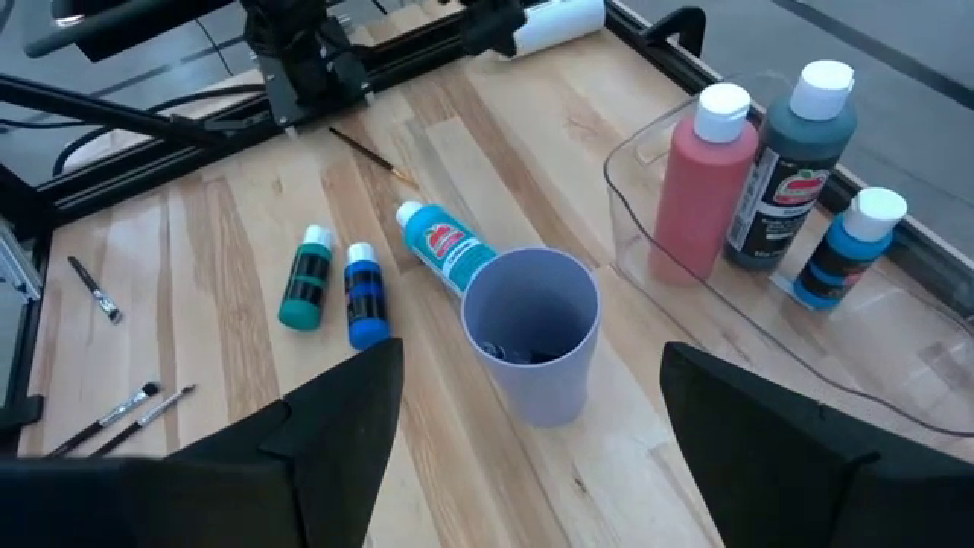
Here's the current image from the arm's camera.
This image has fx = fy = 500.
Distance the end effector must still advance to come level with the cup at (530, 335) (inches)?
8.5 inches
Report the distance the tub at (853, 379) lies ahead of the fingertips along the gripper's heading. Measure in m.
0.199 meters
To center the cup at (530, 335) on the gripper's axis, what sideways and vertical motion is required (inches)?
0.8 inches to the right, 4.2 inches down
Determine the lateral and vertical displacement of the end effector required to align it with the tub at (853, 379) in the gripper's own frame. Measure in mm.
245 millimeters to the right, 132 millimeters down
